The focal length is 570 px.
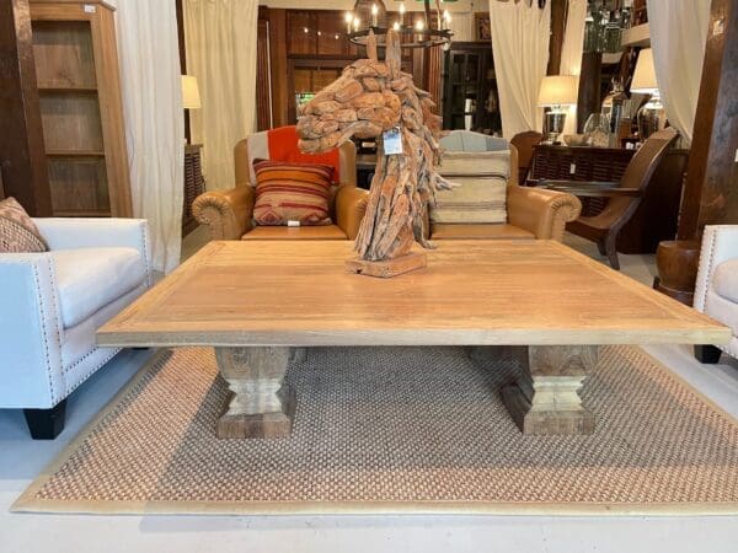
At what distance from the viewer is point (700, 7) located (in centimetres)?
315

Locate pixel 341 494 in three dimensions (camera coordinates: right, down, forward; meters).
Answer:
(-0.07, 0.56, 1.45)

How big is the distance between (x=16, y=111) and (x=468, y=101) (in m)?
5.26

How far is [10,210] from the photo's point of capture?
2123 mm

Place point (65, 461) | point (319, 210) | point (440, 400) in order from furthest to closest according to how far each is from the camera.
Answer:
point (319, 210), point (440, 400), point (65, 461)

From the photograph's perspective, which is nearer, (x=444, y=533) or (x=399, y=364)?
(x=444, y=533)

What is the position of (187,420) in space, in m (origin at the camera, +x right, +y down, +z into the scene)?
(-0.58, 0.46, 1.83)

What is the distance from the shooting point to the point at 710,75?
2.78 metres

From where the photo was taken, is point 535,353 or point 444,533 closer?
point 444,533

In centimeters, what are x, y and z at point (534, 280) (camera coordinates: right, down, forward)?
(52, 1, 180)

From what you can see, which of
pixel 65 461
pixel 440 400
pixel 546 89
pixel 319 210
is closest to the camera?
pixel 65 461

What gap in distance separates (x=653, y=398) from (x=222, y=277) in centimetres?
154

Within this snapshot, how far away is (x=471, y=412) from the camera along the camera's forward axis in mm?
1888

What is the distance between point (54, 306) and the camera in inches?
66.3

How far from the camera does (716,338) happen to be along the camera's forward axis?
1392mm

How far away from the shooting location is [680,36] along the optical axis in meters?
3.21

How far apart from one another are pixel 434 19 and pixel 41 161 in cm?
471

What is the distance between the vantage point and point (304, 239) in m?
2.84

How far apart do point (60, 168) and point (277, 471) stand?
3.09 metres

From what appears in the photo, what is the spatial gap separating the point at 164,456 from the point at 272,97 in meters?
5.65

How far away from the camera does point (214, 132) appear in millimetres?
5758

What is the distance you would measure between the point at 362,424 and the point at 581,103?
528 centimetres
